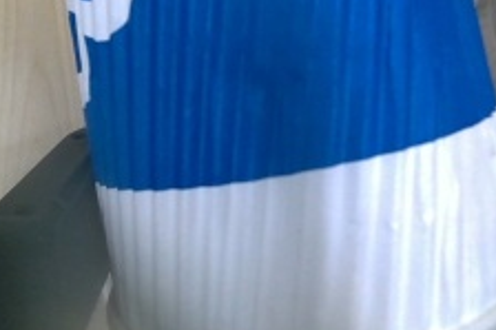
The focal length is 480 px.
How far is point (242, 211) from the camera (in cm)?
5.3
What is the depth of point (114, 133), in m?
0.057
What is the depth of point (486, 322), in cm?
5.8
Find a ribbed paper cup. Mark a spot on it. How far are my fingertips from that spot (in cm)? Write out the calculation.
Where the fingertips would meet: at (294, 147), depth ~ 11.2 cm
Ribbed paper cup: at (326, 258), depth ~ 5.3 cm
Ahead = object depth - fingertip depth = 5.3 - 11.2 = -5.9 cm
Right of the fingertips ~ -0.1 cm
Down from the fingertips ~ 0.9 cm
Distance = sqrt(ahead**2 + right**2 + down**2) = sqrt((-5.9)**2 + (-0.1)**2 + 0.9**2) = 6.0 cm
